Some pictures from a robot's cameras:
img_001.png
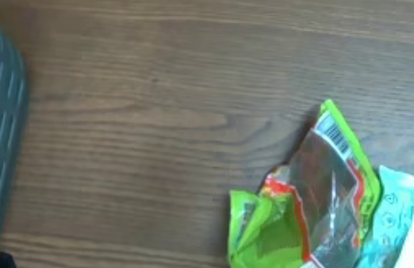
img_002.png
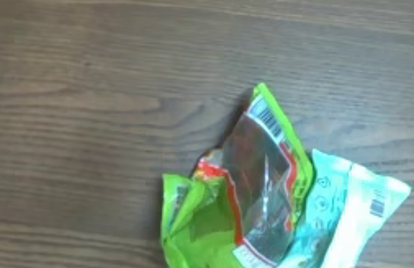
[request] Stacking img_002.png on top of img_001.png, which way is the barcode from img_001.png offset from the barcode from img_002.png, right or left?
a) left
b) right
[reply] b)
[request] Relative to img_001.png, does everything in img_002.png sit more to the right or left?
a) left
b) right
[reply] a)
